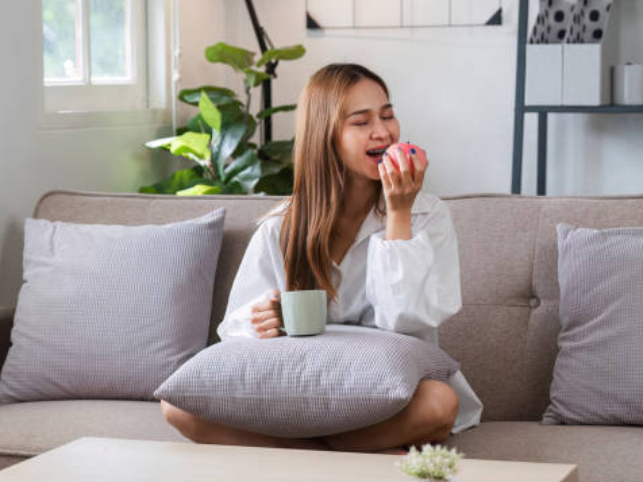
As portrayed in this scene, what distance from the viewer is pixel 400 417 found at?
1863mm

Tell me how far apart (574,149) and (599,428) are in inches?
74.3

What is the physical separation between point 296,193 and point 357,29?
1903mm

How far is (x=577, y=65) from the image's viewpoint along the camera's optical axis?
3472mm

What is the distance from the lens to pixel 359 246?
7.27ft

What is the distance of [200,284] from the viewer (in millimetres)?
2496

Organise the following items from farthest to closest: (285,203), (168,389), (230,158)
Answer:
(230,158), (285,203), (168,389)

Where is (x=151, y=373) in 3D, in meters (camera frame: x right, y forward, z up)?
(-0.34, 2.41, -0.27)

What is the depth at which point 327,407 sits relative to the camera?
5.97 feet

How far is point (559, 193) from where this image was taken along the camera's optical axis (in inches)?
154

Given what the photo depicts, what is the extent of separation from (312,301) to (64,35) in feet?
5.62

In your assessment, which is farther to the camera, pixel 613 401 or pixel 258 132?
pixel 258 132

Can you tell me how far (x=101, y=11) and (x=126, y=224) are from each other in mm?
1062

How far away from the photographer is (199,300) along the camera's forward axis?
98.1 inches

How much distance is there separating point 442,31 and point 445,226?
1932mm

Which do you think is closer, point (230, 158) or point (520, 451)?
point (520, 451)

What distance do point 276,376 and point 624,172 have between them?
7.53 ft

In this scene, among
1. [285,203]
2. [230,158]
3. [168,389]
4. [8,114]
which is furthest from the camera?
[230,158]

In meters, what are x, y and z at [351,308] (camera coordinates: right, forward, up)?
(0.06, 2.20, -0.12)

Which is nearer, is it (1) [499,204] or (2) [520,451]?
(2) [520,451]

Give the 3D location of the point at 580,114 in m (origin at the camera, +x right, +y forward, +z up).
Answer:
(0.84, 3.89, 0.41)

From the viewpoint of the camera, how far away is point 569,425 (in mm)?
2196

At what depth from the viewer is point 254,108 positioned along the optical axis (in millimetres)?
4169
